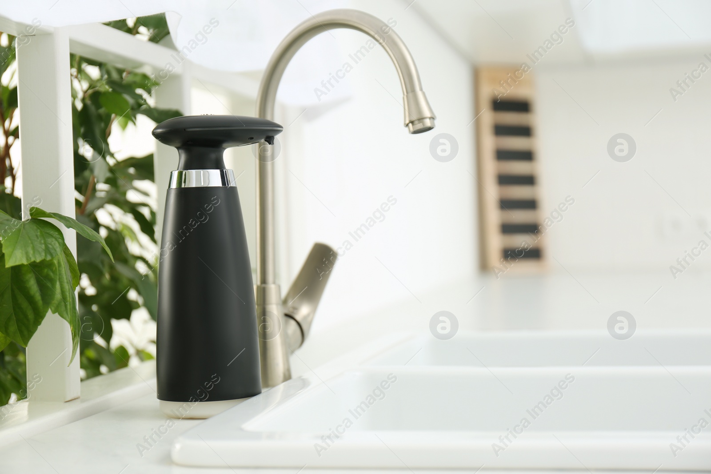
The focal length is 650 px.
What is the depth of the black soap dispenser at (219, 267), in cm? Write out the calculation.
Endpoints: (217, 114), (217, 413)
Physical span ≈ 24.5 cm
Apparent span = 413 - 114 = 299 px
Depth = focal length · physical span / apparent span = 650 · 24.5 / 299 = 53.3 cm
